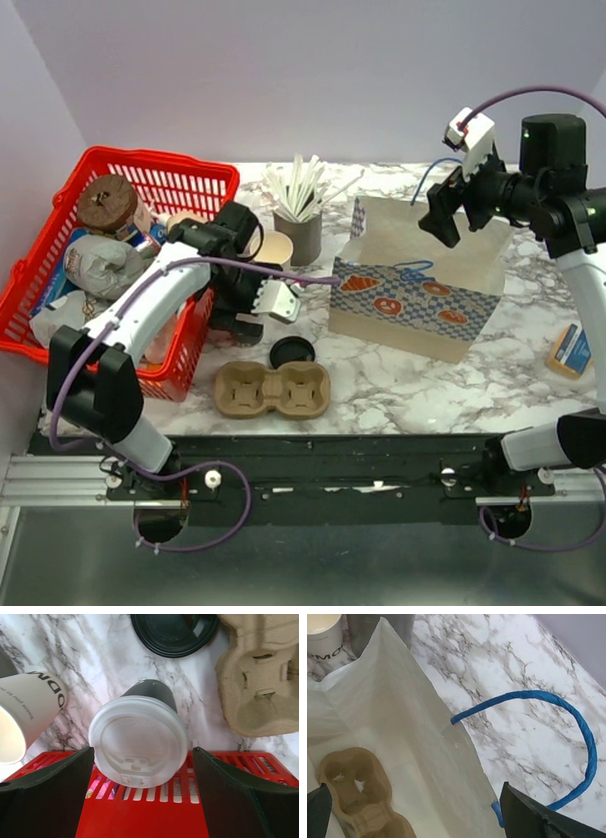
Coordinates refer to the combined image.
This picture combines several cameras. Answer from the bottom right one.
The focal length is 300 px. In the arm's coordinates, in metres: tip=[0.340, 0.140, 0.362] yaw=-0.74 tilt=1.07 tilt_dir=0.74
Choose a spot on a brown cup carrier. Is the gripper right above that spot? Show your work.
Brown cup carrier: at (372, 830)
Spot straight below the gripper: (392, 807)
Error right in the image ≈ -0.029 m
Error up in the image ≈ -0.032 m
Image right, in the arm's axes = (cos(yaw), sin(yaw)) = (cos(-0.74), sin(-0.74)) = (0.738, -0.674)
Image up, in the arm's axes = (-sin(yaw), cos(yaw)) = (0.674, 0.738)
Move = error right * image right + error up * image up = -0.029 * (0.738, -0.674) + (-0.032) * (0.674, 0.738) = (-0.043, -0.004) m
New position = tip + move = (0.340, 0.140) + (-0.043, -0.004) = (0.297, 0.136) m
Distance to move = sqrt((-0.043)^2 + (-0.004)^2) = 0.043 m
Lined up (within 0.02 m)? 0.043 >= 0.02, so no
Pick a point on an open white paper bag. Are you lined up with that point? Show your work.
Open white paper bag: at (433, 761)
Spot straight below the gripper: (392, 807)
Error right in the image ≈ 0.040 m
Error up in the image ≈ 0.047 m
Image right, in the arm's axes = (cos(yaw), sin(yaw)) = (cos(-0.74), sin(-0.74)) = (0.738, -0.674)
Image up, in the arm's axes = (-sin(yaw), cos(yaw)) = (0.674, 0.738)
Move = error right * image right + error up * image up = 0.040 * (0.738, -0.674) + 0.047 * (0.674, 0.738) = (0.061, 0.008) m
New position = tip + move = (0.340, 0.140) + (0.061, 0.008) = (0.401, 0.148) m
Distance to move = sqrt(0.061^2 + 0.008^2) = 0.062 m
Lined up (within 0.02 m)? 0.062 >= 0.02, so no
